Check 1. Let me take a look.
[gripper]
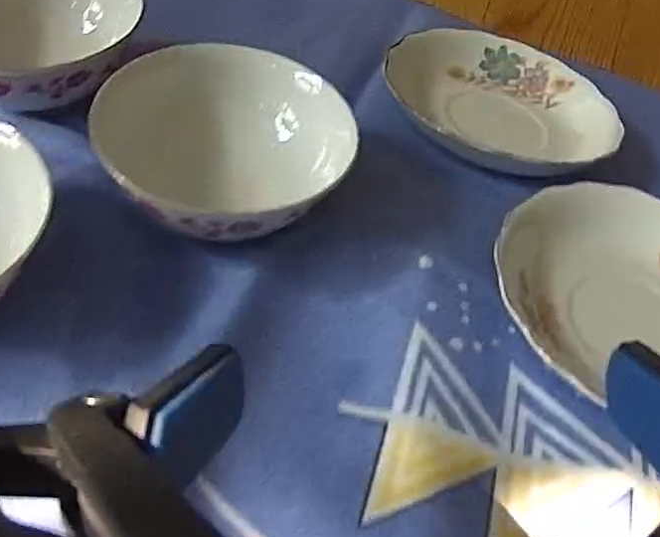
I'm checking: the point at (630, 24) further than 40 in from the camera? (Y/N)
N

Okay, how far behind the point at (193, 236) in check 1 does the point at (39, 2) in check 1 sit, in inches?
About 1.7 in further away.

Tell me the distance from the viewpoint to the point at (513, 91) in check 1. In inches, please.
14.3 in from the camera.

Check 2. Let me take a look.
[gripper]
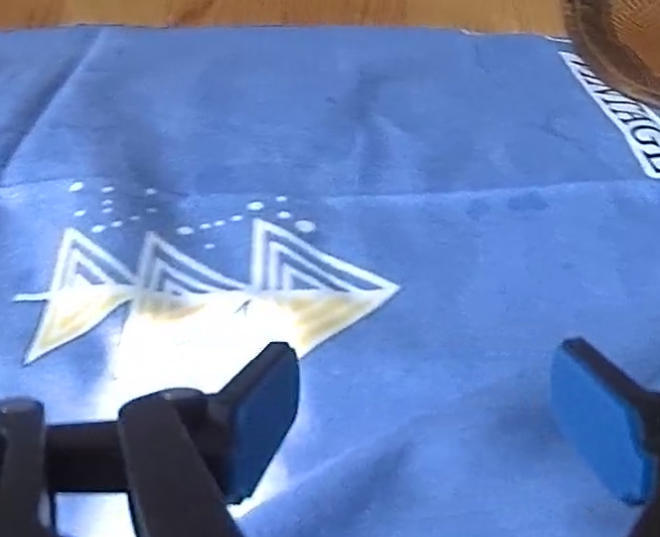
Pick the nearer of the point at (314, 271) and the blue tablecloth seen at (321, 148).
The point at (314, 271) is in front.

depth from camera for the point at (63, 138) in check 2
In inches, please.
14.2 in.

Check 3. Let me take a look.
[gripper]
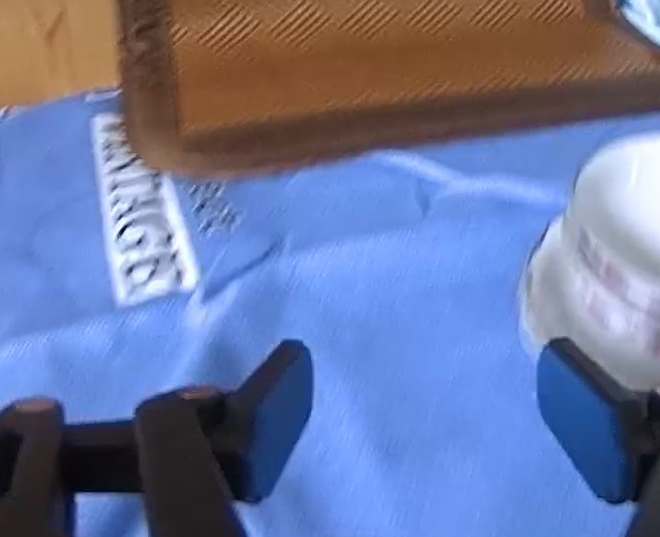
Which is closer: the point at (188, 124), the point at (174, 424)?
It looks like the point at (174, 424) is nearer.

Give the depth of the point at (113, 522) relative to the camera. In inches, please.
It's about 8.8 in away.

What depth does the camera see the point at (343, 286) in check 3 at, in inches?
The camera is 11.6 in from the point at (343, 286) in check 3.

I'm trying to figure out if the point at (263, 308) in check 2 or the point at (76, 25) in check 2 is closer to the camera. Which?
The point at (263, 308) in check 2 is nearer.

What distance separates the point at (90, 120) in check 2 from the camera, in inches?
Maybe 14.9 in.

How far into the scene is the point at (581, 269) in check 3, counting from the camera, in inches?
8.9 in, roughly.

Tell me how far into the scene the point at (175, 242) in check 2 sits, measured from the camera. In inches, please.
About 11.9 in from the camera.

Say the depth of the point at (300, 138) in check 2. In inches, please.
Estimated at 14.5 in.

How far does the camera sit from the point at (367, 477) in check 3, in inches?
Approximately 9.4 in.

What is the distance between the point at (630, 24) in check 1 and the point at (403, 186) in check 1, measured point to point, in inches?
~9.9 in

